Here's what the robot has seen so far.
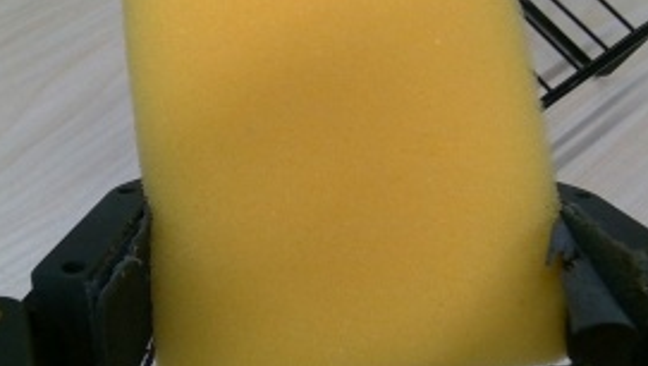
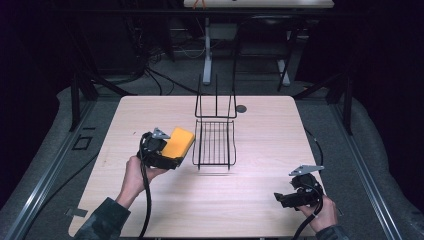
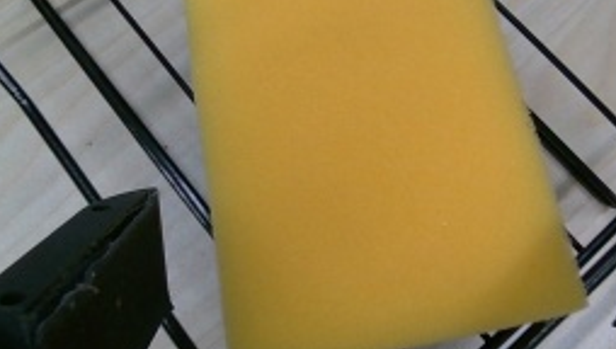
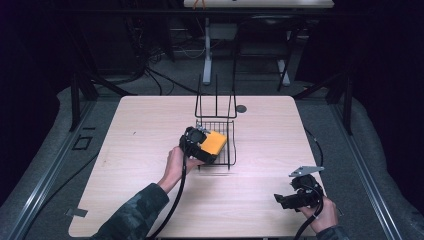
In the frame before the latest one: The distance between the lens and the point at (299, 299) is 9.8 cm.
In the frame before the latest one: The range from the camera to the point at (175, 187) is 17.4 cm.
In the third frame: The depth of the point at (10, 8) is 20.0 cm.
